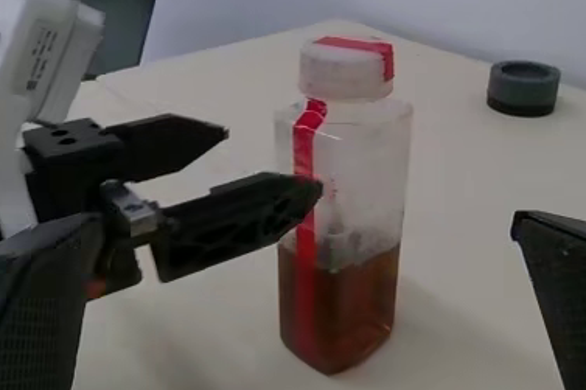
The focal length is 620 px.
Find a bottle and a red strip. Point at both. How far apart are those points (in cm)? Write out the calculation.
Bottle: pixel (345, 135), depth ≈ 25.3 cm
Red strip: pixel (381, 48), depth ≈ 25.7 cm
Gap across the image ≈ 4.0 cm
Depth gap = 25.7 - 25.3 = 0.4 cm
Distance = √(gap across the image² + depth gap²) = √(4.0² + 0.4²) = 4.0 cm
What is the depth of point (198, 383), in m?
0.31
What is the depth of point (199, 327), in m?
0.34
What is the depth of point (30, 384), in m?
0.07
